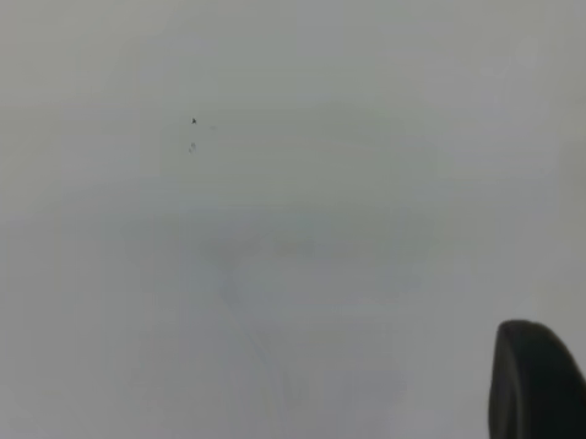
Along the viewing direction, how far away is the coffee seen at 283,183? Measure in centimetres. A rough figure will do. No coffee in this image
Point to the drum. Drum not found
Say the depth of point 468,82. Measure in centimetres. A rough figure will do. 56
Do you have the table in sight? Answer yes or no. Yes
